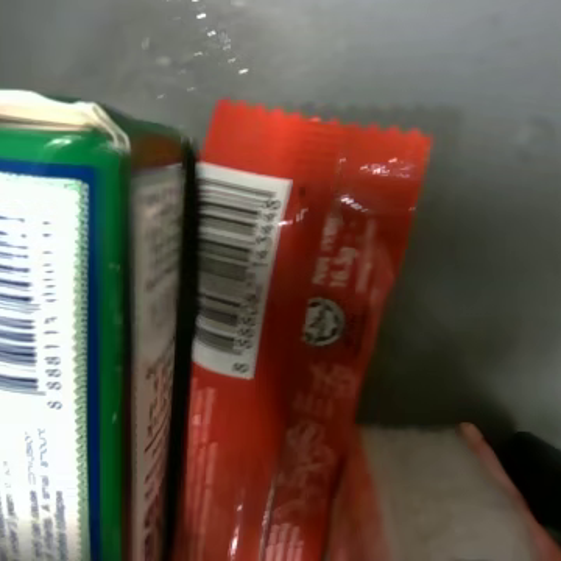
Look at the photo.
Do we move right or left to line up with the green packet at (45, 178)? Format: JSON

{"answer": "left"}

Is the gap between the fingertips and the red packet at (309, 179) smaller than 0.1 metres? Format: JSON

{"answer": true}

